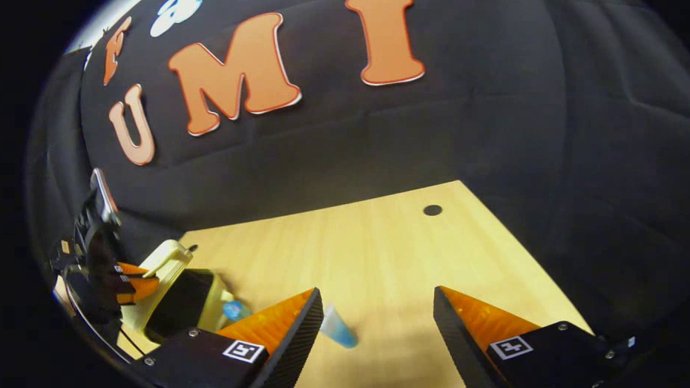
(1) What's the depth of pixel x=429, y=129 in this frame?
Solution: 58.6cm
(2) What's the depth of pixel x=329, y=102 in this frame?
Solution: 55.0cm
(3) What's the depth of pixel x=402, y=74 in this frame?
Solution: 50.1cm
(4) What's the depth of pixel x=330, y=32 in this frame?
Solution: 44.0cm
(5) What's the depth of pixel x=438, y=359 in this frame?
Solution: 24.7cm
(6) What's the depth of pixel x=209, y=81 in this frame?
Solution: 49.8cm
